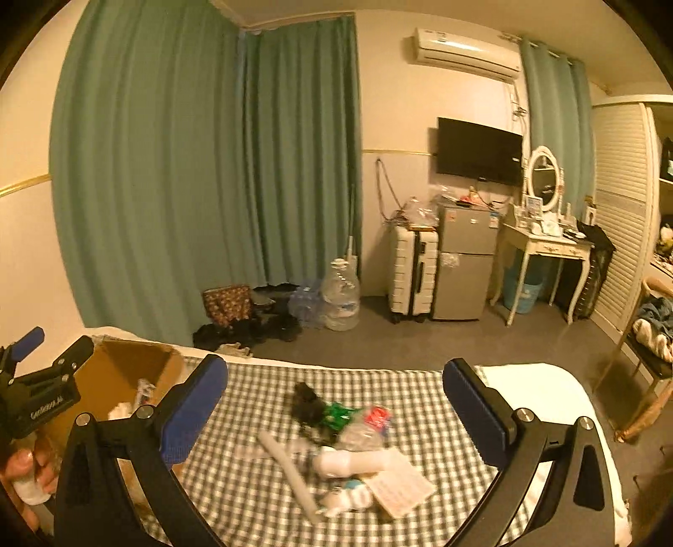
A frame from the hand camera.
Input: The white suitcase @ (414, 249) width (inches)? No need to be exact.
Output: about 11 inches
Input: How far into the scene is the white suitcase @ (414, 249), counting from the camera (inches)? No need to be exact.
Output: about 60 inches
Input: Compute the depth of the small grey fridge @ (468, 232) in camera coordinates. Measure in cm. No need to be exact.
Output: about 145 centimeters
